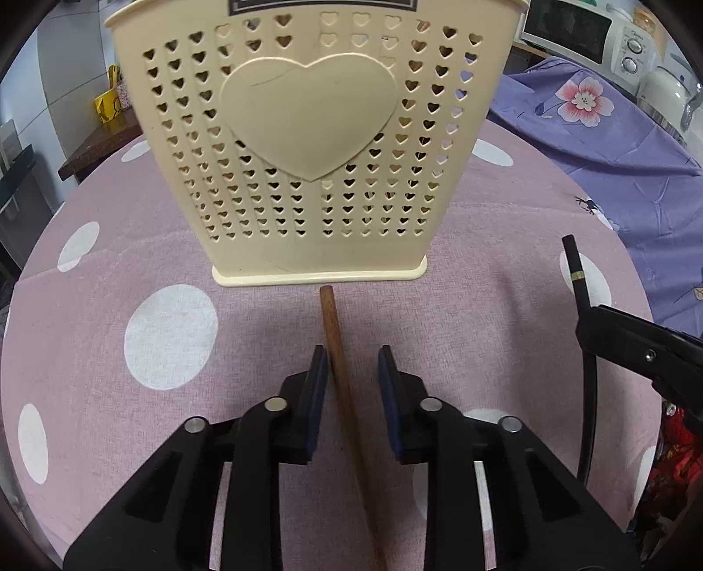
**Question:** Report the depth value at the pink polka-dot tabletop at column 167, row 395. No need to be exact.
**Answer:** 11 cm

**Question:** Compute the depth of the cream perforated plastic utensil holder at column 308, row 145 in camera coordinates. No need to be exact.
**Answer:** 8 cm

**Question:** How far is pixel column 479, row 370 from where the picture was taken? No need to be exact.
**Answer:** 13 cm

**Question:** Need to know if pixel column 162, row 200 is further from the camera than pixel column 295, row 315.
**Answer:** yes

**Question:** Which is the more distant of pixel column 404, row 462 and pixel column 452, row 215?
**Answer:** pixel column 452, row 215

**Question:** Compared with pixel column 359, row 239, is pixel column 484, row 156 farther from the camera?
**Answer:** yes

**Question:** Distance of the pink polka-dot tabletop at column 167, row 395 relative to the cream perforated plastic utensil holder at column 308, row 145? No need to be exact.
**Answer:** 14 cm

